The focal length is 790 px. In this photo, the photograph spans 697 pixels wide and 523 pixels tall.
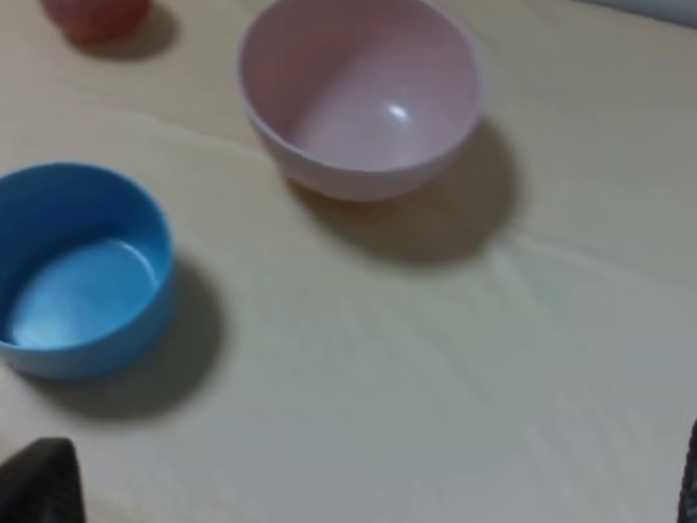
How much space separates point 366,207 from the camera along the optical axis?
0.506m

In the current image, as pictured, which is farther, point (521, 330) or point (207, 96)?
point (207, 96)

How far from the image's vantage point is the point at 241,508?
1.330 ft

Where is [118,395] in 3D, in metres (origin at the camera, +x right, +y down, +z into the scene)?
(-0.125, 0.073, 0.431)

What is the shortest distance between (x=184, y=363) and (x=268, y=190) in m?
0.127

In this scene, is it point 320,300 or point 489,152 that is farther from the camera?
point 489,152

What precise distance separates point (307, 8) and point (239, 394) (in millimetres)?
248

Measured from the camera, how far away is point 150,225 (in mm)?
450

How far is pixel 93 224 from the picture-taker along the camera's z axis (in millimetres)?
472

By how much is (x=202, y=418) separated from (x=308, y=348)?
70 mm

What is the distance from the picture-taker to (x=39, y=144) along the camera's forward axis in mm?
511

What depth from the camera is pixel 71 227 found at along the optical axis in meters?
0.471

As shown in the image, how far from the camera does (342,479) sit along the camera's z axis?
416mm

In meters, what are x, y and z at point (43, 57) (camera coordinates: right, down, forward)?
(-0.207, -0.138, 0.548)

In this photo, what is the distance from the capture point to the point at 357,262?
1.590 ft

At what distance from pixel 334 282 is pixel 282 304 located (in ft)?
0.113

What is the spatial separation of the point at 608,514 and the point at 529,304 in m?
0.128

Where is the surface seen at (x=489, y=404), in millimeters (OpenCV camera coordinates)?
(80, 81, 443)

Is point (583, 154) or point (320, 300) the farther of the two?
point (583, 154)

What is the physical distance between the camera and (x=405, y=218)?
0.504 meters

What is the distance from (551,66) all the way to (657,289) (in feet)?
0.623
